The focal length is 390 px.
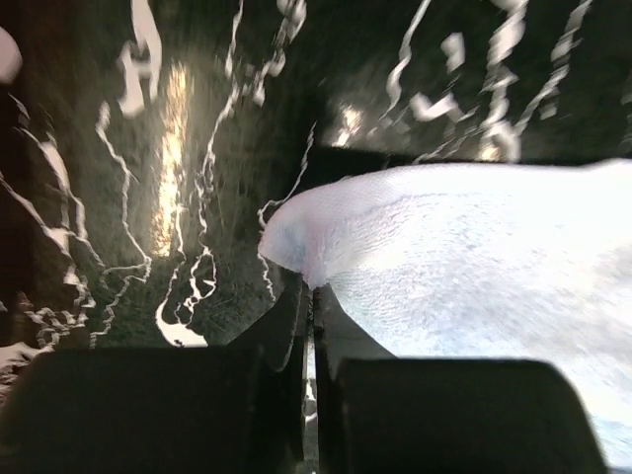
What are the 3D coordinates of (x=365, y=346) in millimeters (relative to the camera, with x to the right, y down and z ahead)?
(11, 23, 84)

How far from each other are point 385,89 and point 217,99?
2.46 inches

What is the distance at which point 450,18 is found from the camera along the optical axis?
0.446ft

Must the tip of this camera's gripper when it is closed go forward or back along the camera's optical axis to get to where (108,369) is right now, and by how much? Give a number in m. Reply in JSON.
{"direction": "back", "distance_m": 0.116}

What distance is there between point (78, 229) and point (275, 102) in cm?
9.5

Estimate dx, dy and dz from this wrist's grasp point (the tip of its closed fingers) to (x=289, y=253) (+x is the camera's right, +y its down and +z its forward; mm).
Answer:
(-9, -14, 4)

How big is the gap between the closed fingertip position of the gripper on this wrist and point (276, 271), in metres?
0.029

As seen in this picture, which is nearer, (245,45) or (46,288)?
(245,45)

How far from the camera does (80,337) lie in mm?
178

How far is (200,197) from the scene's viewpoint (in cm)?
15.5

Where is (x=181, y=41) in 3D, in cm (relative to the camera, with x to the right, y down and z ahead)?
(-4.7, -6.8, 13.1)

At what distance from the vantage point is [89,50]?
130mm

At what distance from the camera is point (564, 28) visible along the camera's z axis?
0.141 meters

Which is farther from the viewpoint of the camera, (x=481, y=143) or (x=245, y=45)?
(x=481, y=143)

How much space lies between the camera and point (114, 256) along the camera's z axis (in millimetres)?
163

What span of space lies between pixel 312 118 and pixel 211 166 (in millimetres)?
43

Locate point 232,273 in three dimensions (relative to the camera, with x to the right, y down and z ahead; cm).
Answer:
(-3.8, 1.4, 17.1)

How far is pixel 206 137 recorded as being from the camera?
14.6 cm

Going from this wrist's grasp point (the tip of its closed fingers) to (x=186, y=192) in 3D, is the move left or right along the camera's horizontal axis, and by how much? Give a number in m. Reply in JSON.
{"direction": "left", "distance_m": 0.051}

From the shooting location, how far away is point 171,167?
5.86 inches

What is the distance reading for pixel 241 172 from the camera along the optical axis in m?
0.152

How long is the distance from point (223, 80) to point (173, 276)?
85mm

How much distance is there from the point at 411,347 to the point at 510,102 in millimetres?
110

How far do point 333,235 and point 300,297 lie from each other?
1.45 inches

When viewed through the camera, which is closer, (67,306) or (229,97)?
(229,97)
